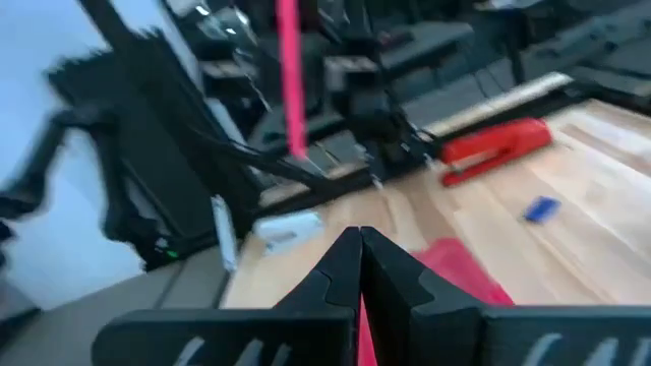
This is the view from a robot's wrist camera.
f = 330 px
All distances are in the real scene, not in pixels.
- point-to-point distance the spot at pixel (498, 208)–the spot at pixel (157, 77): 1.9 feet
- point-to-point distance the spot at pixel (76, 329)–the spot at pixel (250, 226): 8.2 feet
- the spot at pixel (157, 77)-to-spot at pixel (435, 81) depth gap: 9.2 feet
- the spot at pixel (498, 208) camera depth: 1.5 feet
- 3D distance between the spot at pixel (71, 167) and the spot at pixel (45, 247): 2.4 feet
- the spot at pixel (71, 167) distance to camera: 8.1 feet
